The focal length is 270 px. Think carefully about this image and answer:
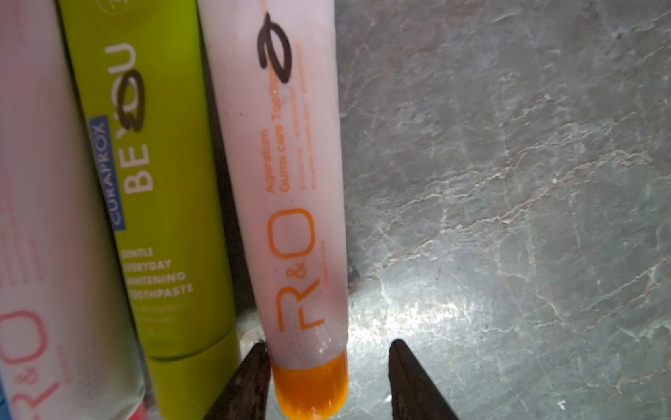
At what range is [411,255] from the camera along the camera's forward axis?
0.390 feet

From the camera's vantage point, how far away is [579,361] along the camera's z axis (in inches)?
5.64

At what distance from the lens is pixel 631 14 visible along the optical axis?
113 mm

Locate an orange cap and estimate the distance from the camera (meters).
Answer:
(309, 387), 0.090 meters

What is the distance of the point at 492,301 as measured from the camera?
5.08 inches

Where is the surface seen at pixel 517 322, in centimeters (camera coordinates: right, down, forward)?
(8.7, 5.0, 13.3)

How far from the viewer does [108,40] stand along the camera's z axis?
0.078 metres

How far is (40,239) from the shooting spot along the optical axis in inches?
3.07

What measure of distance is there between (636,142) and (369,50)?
0.128 m

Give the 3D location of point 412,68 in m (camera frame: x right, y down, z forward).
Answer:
(0.030, -0.051, 0.104)

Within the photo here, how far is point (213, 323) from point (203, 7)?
0.092 m

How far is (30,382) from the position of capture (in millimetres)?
79

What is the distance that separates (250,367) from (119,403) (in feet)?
0.162

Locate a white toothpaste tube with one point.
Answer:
[280,149]

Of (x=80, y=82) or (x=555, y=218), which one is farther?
(x=555, y=218)

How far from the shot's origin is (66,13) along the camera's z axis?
0.079 meters

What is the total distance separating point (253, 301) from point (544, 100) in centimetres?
14.5

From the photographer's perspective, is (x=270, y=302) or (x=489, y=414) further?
(x=489, y=414)

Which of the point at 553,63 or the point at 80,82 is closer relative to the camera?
the point at 80,82

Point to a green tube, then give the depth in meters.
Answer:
(162, 212), 0.081 meters

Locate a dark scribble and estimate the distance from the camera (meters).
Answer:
(277, 51), 0.075 meters
